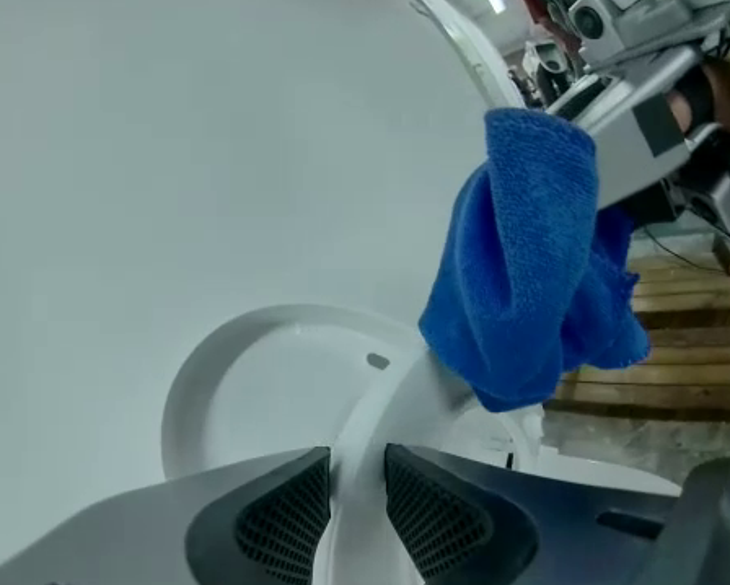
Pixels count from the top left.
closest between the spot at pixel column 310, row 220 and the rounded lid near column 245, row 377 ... rounded lid near column 245, row 377
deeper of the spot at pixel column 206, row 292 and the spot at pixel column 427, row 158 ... spot at pixel column 427, row 158
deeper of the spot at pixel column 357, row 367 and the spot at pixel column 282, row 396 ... spot at pixel column 357, row 367
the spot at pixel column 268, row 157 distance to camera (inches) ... 14.3
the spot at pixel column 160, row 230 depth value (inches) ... 9.9
